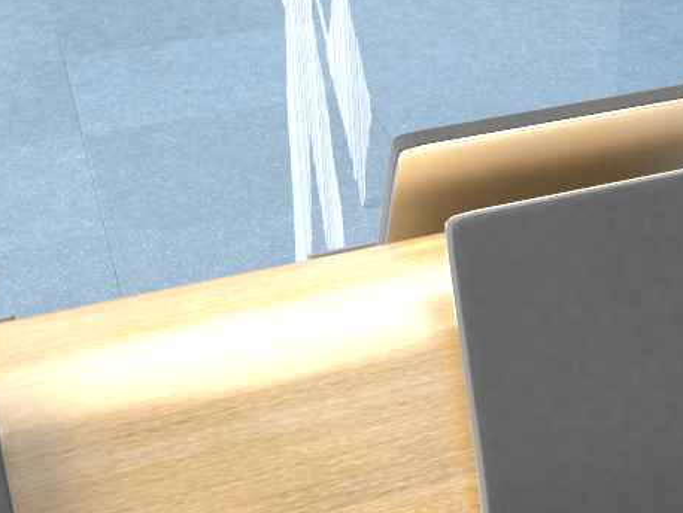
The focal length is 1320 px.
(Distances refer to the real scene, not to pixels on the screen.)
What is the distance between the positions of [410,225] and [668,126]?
35 cm

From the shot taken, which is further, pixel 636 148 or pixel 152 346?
pixel 636 148

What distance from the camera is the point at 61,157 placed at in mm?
3405

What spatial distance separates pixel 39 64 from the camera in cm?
386

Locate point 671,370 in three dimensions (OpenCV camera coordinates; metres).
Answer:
(0.37, 0.13, 1.48)

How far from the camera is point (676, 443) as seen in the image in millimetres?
1502

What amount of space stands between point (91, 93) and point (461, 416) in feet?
7.94

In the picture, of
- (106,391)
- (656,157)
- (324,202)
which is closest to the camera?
(106,391)

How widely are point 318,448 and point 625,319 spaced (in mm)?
366

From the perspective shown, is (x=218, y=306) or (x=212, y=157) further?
(x=212, y=157)

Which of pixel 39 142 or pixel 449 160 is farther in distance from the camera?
pixel 39 142

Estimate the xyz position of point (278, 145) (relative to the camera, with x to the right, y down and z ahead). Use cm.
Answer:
(-16, -28, 340)

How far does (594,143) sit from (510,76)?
6.78 ft

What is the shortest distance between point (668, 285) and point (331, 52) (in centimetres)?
137

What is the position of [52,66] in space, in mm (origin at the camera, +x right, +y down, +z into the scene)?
(-812, -543, 3853)

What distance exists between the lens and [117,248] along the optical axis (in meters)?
3.04

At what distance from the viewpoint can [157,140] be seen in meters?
3.45

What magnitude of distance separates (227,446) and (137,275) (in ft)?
5.05

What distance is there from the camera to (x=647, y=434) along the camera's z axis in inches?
58.6

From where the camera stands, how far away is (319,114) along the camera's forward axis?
2.64m

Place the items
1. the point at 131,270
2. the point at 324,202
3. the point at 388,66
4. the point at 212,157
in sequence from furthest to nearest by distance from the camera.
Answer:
the point at 388,66
the point at 212,157
the point at 131,270
the point at 324,202

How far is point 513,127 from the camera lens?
1.58 metres

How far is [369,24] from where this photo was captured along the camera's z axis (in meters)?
4.01
